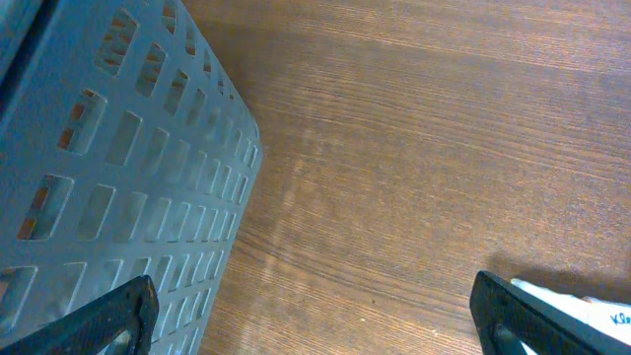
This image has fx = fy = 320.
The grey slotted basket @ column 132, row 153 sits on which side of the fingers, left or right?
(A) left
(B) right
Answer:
(A)
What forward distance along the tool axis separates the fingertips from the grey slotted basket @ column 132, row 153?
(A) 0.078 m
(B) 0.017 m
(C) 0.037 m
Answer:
(A)
